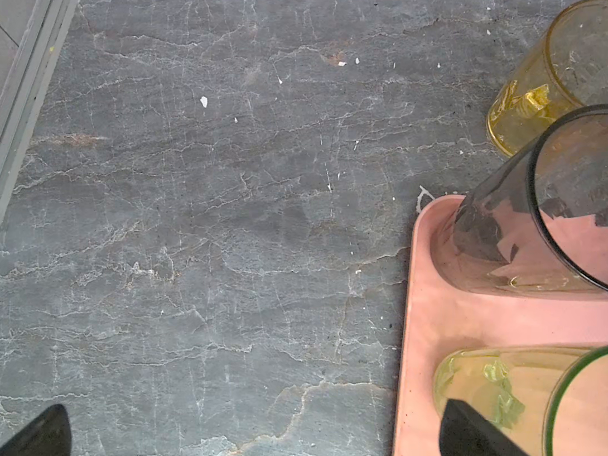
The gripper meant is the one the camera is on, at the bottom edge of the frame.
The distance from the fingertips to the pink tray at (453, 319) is 24 cm.
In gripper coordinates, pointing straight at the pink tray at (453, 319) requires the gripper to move down.
